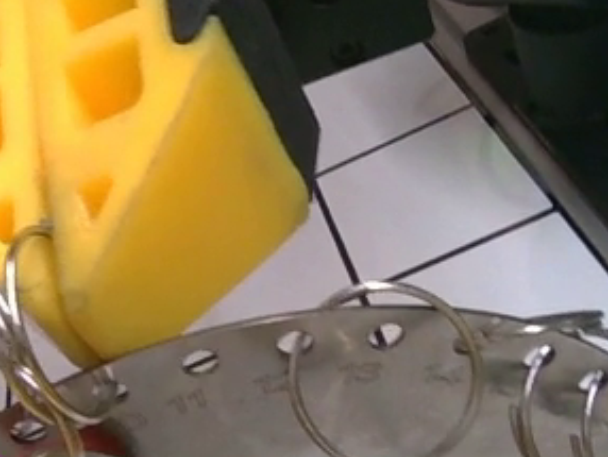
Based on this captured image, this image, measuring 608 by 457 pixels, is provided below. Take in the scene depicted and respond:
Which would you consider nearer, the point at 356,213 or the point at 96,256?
the point at 96,256

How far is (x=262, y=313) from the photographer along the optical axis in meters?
0.428

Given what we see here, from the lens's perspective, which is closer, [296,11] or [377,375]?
[377,375]

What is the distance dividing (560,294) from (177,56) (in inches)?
12.13

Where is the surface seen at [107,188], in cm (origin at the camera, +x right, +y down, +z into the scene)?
(-2.3, -0.5, 9.5)

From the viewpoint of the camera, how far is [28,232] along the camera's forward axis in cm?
9.4

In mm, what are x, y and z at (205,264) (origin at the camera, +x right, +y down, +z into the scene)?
(-12, 4, 104)

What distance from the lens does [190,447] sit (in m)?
0.101

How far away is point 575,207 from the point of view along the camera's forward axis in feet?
1.333

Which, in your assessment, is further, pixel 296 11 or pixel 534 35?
pixel 534 35

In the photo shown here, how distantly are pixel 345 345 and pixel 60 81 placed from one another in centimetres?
4.7

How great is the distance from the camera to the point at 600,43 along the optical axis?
385mm

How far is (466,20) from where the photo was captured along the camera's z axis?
53.7cm

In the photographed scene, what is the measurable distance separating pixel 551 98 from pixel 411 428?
0.339 m

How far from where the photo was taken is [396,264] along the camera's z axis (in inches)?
16.53

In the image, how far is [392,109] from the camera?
50.8 centimetres

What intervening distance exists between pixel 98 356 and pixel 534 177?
14.39 inches
